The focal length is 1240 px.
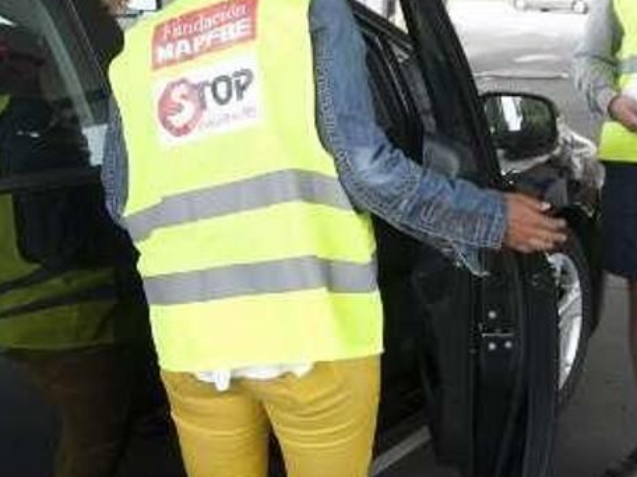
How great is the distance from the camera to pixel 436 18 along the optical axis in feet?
7.50

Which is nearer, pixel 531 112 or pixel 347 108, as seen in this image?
pixel 347 108

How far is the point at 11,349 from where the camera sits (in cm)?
220

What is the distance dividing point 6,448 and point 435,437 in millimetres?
858

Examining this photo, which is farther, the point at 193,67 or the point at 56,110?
the point at 56,110

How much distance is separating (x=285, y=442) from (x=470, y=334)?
47 centimetres

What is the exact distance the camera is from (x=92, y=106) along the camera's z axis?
101 inches

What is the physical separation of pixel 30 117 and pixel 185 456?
0.73 m

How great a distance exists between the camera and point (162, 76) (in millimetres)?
2052

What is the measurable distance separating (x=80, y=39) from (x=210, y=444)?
0.90 m

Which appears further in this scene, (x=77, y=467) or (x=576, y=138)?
(x=576, y=138)

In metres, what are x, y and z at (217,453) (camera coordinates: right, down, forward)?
(-0.18, 0.39, 2.23)

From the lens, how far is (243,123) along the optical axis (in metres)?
1.97

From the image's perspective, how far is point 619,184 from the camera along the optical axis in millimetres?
3425

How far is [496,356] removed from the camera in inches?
95.0

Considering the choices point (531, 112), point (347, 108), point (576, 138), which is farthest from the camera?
point (576, 138)

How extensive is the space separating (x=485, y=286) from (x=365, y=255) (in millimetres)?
401

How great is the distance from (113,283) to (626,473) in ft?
6.07

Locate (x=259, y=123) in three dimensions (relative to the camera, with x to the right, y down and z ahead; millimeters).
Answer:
(-92, -180, 1961)

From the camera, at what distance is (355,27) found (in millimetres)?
2070

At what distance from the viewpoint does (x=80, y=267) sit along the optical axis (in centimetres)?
237

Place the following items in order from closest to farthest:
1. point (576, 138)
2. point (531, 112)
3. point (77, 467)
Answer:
point (77, 467), point (531, 112), point (576, 138)

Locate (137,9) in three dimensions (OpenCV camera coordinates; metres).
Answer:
(-0.40, -0.51, 2.80)
